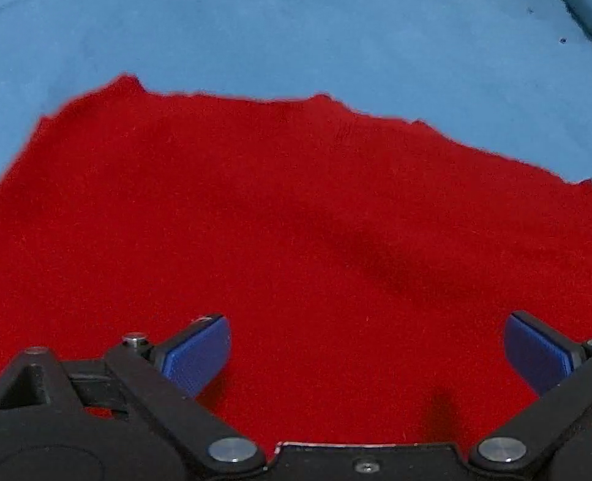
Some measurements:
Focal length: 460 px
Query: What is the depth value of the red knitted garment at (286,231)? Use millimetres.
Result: 242
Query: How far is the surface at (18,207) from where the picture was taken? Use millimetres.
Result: 212
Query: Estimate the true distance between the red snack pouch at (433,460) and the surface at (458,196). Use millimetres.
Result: not in frame
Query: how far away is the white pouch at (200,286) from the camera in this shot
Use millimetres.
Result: not in this picture
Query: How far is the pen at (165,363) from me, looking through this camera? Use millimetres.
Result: not found
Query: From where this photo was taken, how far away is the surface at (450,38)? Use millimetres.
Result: 499
